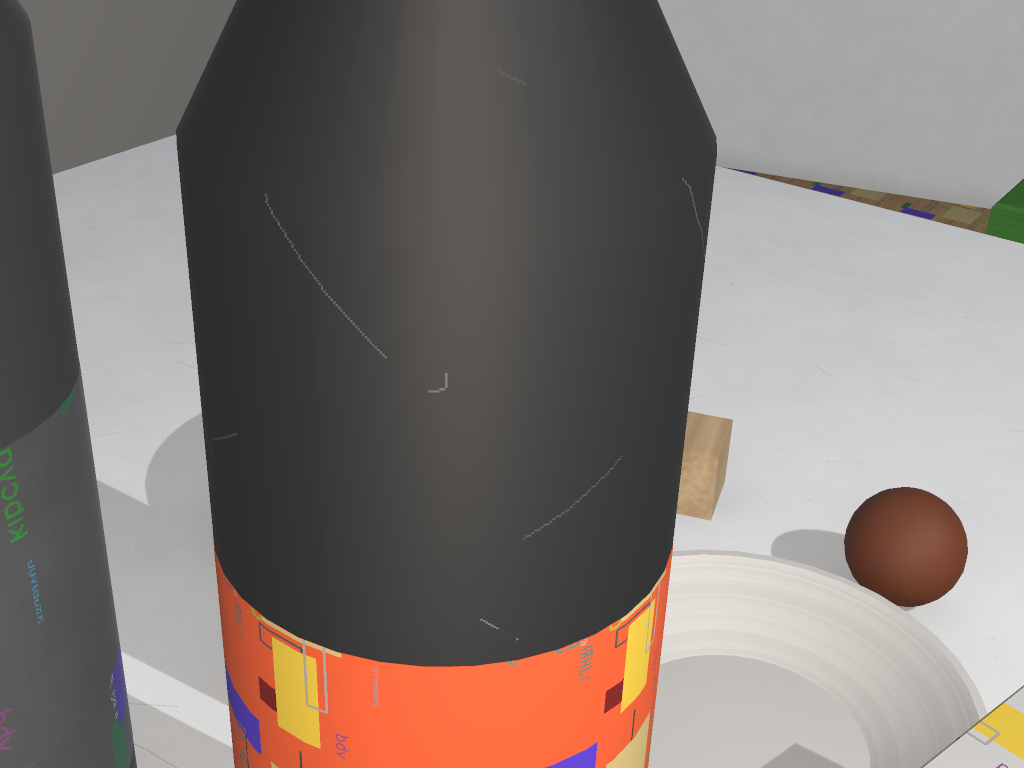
(1) Is the ball at 906,546 more in the foreground than the surface at 433,486?
Solution: No.
(2) Estimate how far from the lens the surface at 549,640 is.
Solution: About 8.8 inches.
(3) Judging by depth only, is the surface at 440,593 nearer to the viewer than the surface at 415,67?
Solution: No.
(4) quick check: the surface at 68,300 or the surface at 983,683 closer to cam?
Solution: The surface at 68,300.
